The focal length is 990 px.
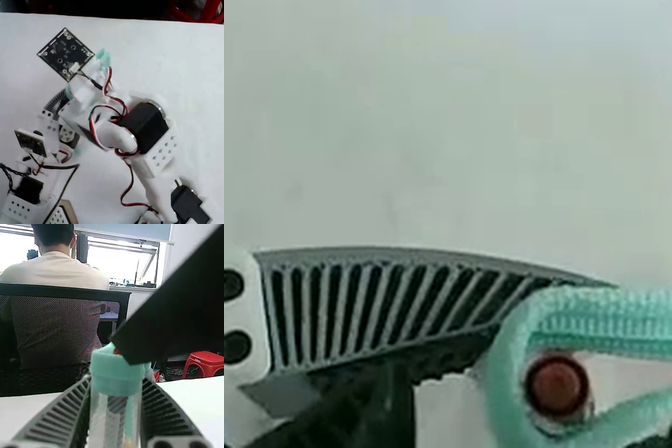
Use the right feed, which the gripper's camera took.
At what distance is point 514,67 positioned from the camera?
0.401 m

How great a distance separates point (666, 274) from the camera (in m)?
0.377

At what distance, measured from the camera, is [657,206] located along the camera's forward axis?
0.386 meters

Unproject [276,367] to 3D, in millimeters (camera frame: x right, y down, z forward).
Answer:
(-30, 25, 173)

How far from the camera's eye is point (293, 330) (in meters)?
0.175

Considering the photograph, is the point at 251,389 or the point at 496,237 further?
the point at 496,237

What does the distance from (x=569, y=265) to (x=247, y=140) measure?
0.433 feet

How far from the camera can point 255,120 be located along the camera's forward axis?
38.6 cm

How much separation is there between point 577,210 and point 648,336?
226 mm

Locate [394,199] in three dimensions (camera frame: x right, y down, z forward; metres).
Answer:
(-0.020, -0.009, 0.379)

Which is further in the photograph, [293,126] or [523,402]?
[293,126]

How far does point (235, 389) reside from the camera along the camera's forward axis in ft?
0.545

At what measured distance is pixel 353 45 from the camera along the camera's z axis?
15.72 inches

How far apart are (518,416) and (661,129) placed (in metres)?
0.263

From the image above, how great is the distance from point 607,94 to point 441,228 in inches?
3.51

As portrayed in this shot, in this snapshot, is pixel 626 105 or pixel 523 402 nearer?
pixel 523 402

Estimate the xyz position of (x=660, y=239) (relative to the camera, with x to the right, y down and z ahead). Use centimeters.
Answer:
(8.2, 0.6, 38.2)

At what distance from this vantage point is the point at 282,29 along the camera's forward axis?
399mm

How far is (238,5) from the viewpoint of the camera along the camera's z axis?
1.318 ft

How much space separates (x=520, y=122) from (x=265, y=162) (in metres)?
0.101
